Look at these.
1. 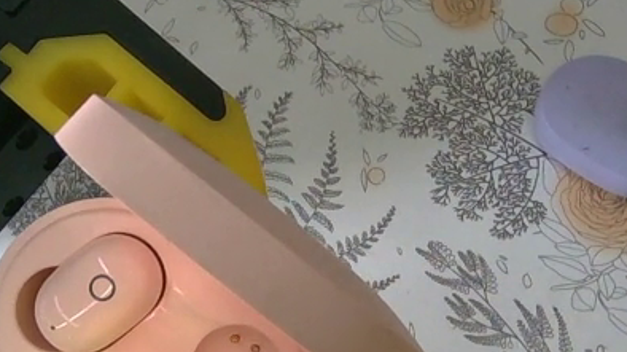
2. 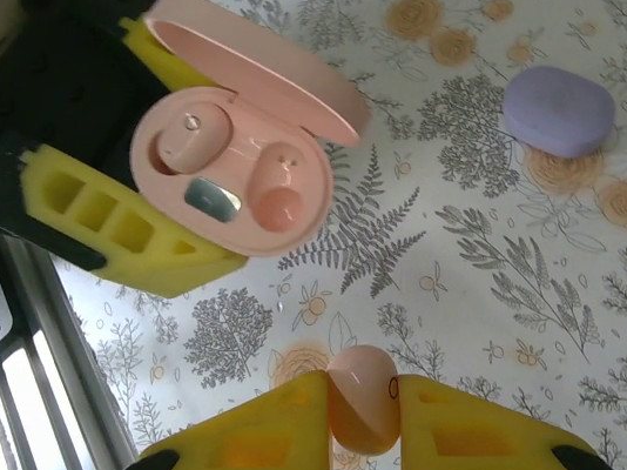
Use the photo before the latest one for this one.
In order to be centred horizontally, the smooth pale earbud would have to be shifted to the right.
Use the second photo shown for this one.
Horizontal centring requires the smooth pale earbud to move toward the right.
